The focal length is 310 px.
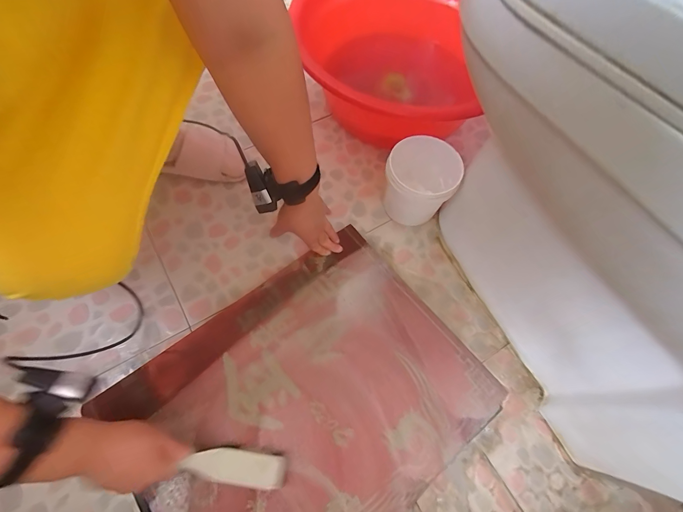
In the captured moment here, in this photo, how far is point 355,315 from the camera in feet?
1.773

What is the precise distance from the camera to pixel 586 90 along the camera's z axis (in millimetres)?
238

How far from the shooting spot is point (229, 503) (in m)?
0.425

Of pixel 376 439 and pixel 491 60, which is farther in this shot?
pixel 376 439

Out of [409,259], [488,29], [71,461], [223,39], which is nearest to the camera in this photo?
[223,39]

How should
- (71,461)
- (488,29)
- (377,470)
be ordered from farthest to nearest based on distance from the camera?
(377,470) → (71,461) → (488,29)

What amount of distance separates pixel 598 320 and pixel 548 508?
11.48 inches

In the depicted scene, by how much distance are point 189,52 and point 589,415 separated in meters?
0.651

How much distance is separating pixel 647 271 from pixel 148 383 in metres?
0.597

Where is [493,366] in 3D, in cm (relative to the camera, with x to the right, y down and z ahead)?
(25.4, 18.3, 52.2)

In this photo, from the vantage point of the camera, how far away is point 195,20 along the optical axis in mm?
250

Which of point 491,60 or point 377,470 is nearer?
point 491,60

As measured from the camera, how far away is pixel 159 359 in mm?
461

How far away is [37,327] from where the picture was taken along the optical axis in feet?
1.664

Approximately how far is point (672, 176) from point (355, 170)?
1.689 feet

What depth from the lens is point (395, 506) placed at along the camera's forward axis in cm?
43.8

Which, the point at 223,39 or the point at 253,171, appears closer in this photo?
the point at 223,39

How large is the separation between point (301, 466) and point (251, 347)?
7.35 inches

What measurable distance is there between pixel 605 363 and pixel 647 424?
0.069 meters

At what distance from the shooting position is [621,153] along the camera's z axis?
0.777ft

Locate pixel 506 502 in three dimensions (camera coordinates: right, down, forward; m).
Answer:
(0.237, 0.354, 0.451)

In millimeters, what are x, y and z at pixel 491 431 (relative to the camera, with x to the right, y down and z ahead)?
(231, 270, 483)

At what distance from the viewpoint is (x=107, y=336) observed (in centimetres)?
51.1
